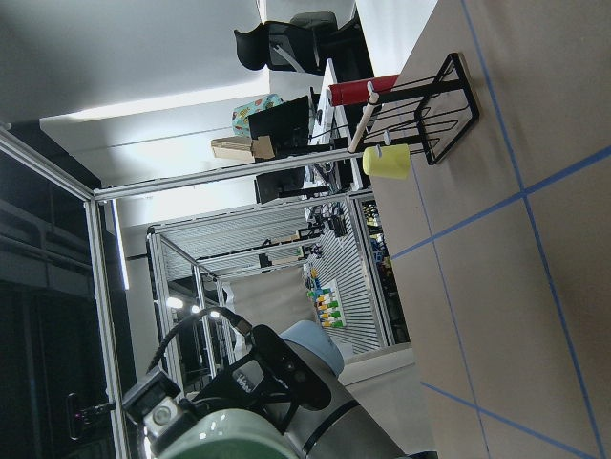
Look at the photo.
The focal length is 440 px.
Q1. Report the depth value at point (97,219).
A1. 1441 mm

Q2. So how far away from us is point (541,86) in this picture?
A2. 591 mm

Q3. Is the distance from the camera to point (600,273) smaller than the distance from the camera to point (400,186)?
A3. yes

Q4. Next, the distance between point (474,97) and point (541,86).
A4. 178 mm

